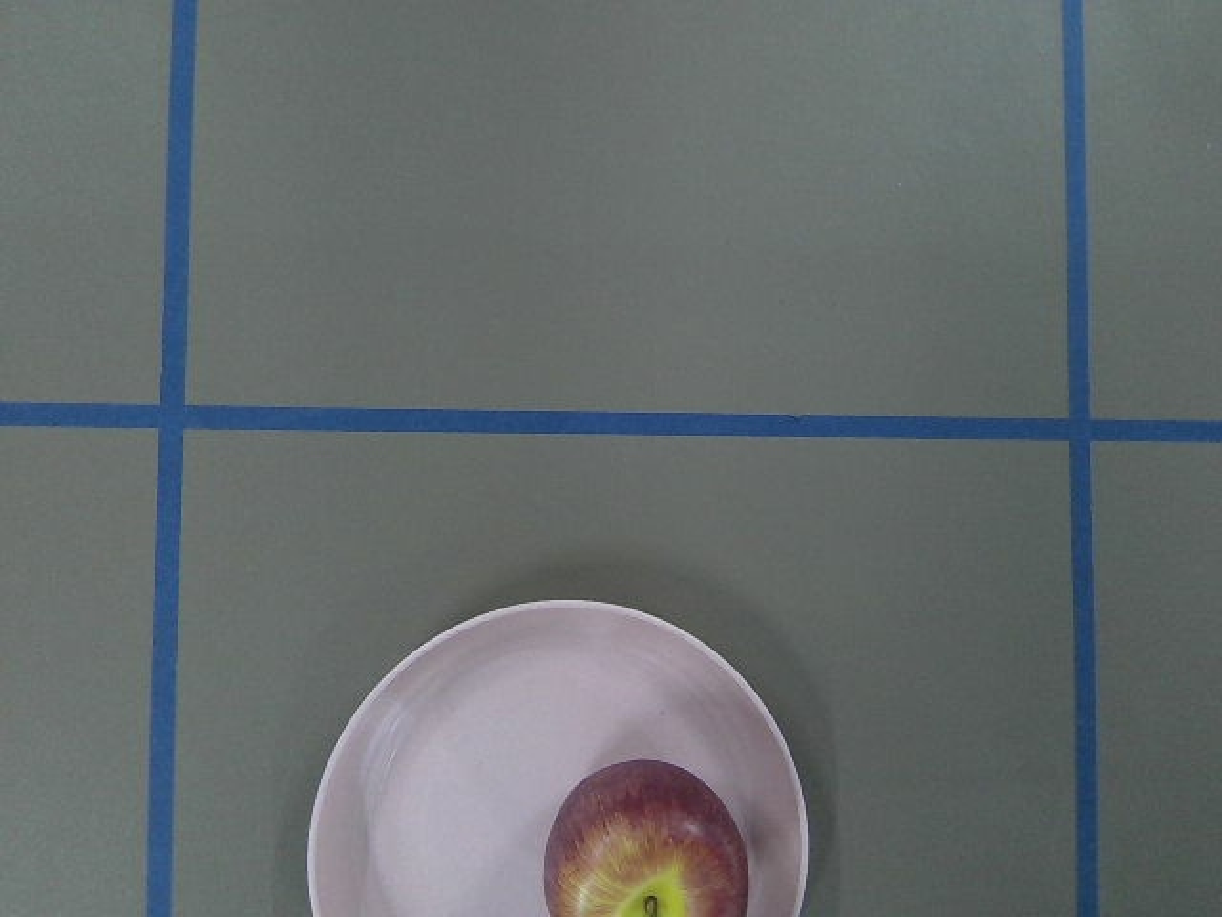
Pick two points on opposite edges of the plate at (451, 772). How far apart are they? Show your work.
Actual span ≈ 18.5 cm
Edges: (331, 758), (791, 758)
Apparent span = 791 - 331 = 460 px
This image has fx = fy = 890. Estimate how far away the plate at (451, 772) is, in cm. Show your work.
Depth = focal length × actual span / apparent span = 890 × 18.5 / 460 = 35.8 cm
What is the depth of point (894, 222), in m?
0.403
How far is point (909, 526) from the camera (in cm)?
39.9
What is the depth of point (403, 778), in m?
0.371
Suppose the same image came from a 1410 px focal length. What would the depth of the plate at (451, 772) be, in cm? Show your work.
Depth = focal length × actual span / apparent span = 1410 × 18.5 / 460 = 56.7 cm
